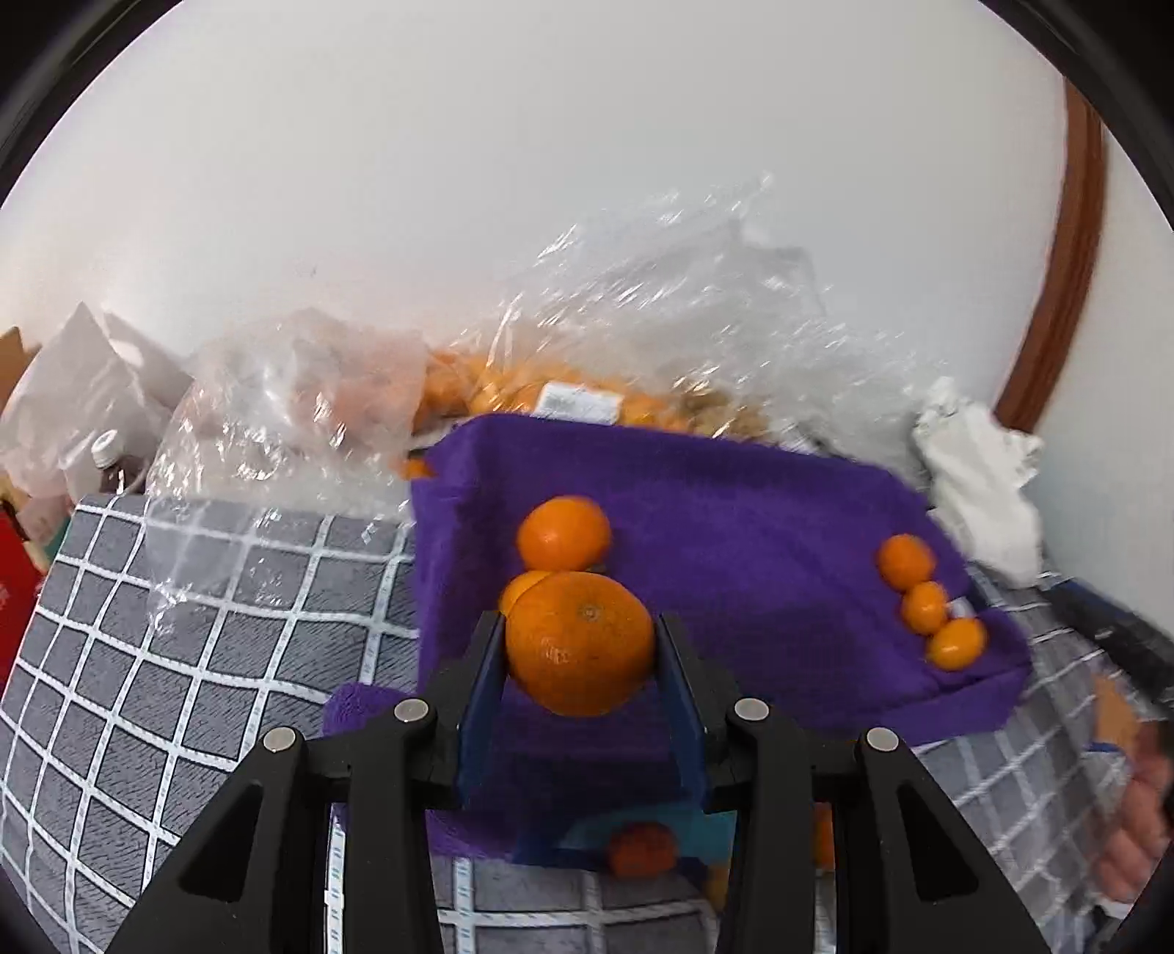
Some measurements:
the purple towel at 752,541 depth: 26.5 cm
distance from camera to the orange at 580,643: 10.1 cm
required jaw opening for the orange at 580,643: 3.6 cm
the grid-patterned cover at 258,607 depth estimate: 17.0 cm
